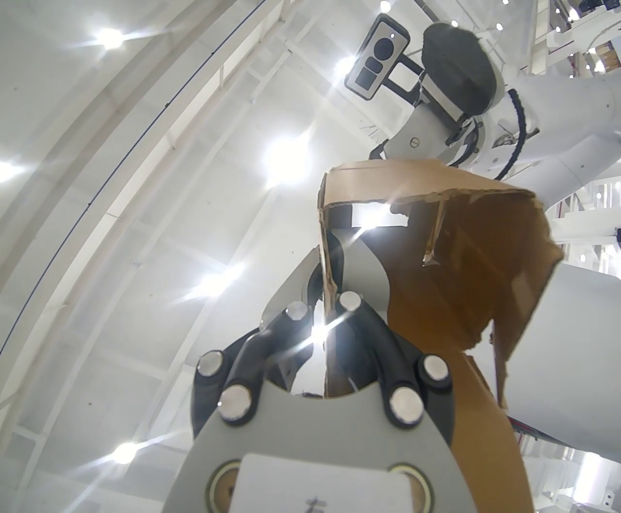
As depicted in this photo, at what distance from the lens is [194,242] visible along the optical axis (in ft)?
12.377

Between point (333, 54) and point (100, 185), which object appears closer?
point (100, 185)

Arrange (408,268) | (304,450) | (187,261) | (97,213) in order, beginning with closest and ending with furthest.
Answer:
(304,450), (408,268), (97,213), (187,261)

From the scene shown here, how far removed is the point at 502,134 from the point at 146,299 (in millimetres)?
4708

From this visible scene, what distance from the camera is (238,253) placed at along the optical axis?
394.3cm

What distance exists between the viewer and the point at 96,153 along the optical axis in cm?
302.3

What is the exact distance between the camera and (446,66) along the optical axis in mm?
133

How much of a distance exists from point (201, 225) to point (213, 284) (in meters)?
1.020

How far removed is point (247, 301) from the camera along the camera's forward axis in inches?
158.95

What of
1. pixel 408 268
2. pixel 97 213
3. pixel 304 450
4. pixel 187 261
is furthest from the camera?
pixel 187 261

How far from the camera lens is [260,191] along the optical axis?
154.22 inches

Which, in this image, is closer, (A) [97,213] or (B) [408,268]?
(B) [408,268]

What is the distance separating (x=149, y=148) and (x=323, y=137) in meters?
2.702

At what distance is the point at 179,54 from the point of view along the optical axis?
126.41 inches

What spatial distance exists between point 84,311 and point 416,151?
16.882ft

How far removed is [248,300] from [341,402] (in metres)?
4.280

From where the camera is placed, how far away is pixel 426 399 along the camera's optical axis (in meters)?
0.064

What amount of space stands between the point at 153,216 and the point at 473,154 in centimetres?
440.0

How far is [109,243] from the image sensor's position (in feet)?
10.810

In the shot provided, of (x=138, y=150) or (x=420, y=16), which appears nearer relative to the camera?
(x=138, y=150)

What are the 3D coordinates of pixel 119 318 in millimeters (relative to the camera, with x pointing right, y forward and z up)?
(-3326, 3572, -1235)

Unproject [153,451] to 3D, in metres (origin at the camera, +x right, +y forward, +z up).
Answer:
(-3.067, 3.767, -3.764)

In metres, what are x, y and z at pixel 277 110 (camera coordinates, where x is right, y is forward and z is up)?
(-0.711, 3.862, 2.257)
